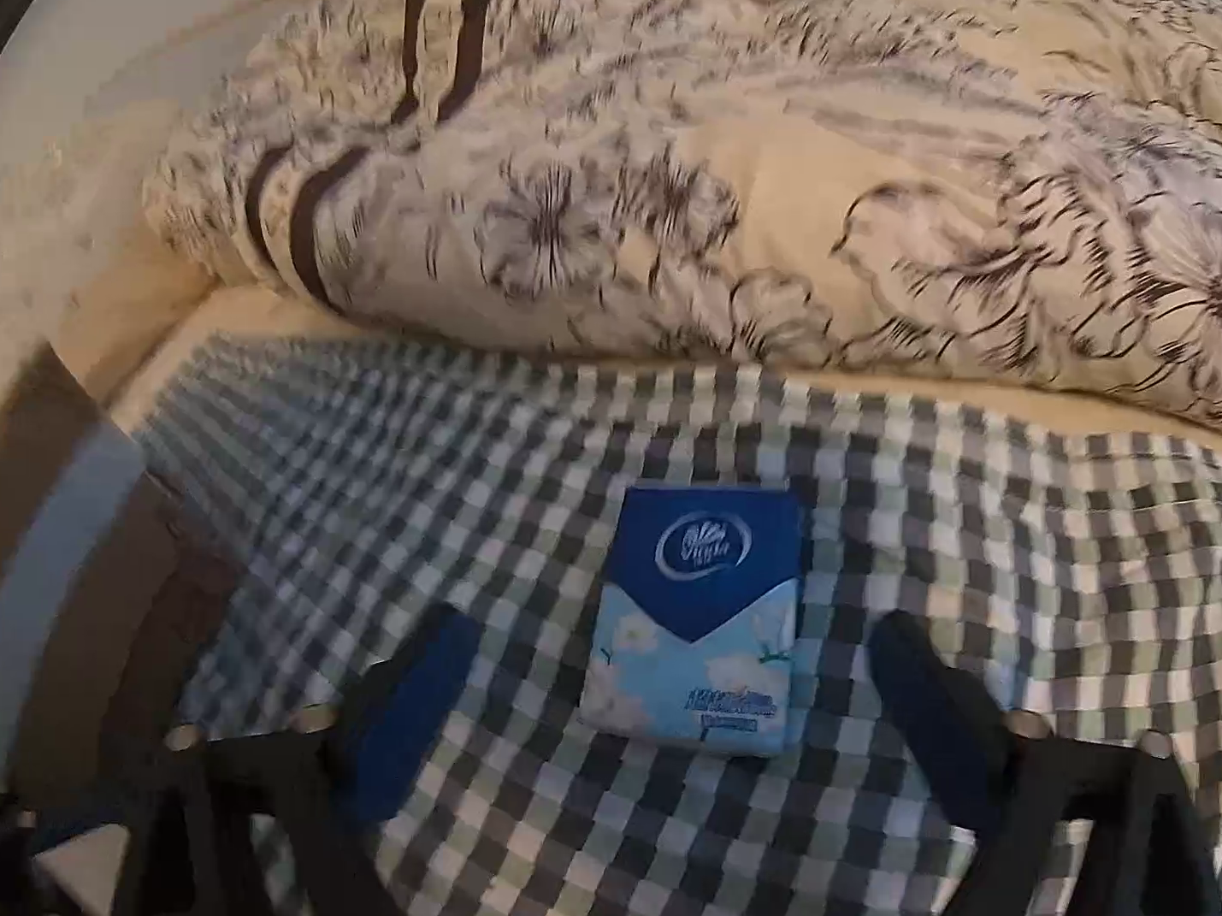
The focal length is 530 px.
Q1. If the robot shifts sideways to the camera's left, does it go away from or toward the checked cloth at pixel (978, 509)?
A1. Away from.

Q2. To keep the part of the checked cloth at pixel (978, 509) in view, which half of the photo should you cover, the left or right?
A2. Left.

